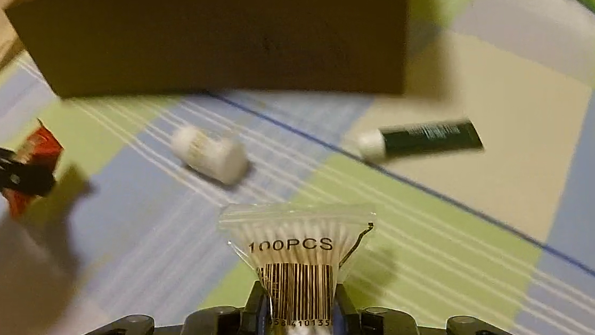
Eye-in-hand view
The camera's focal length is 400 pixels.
A vertical line starts at the photo's centre and slides sideways. To cross the bottle located at 208,151 before reaching a side edge, which way should it slide, right or left?
A. right
B. left
B
When swapping the bottle located at 208,151 and the red packet located at 38,148, which object travels toward the right of the frame: the red packet located at 38,148 or the bottle located at 208,151?
A. the bottle
B. the red packet
B
